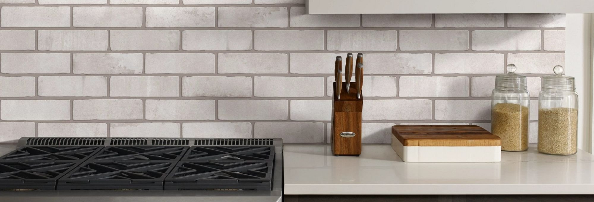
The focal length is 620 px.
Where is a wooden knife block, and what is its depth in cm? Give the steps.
Pixel: (346, 121)
Opposite edges: (345, 82), (345, 154)
Span in pixels = 154 - 82 = 72 px
Real span ~ 19.8 cm
Distance from the camera = focal length * real span / span in pixels = 620 * 19.8 / 72 = 170.5 cm
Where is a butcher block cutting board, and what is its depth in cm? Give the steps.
Pixel: (446, 143)
Opposite edges: (392, 140), (500, 146)
Span in pixels = sqrt((500 - 392)**2 + (146 - 140)**2) = 108 px
Real span ~ 28.8 cm
Distance from the camera = focal length * real span / span in pixels = 620 * 28.8 / 108 = 165.3 cm
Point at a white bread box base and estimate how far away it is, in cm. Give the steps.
Pixel: (446, 153)
Opposite edges: (392, 147), (500, 155)
Span in pixels = sqrt((500 - 392)**2 + (155 - 147)**2) = 108 px
Real span ~ 28.9 cm
Distance from the camera = focal length * real span / span in pixels = 620 * 28.9 / 108 = 165.9 cm
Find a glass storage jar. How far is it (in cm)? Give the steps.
Pixel: (557, 114)
Opposite edges: (557, 154), (558, 65)
Span in pixels = sqrt((558 - 557)**2 + (154 - 65)**2) = 89 px
Real span ~ 24.8 cm
Distance from the camera = focal length * real span / span in pixels = 620 * 24.8 / 89 = 172.8 cm
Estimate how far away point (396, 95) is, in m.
1.97
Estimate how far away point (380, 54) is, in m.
1.95
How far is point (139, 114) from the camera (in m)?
1.97
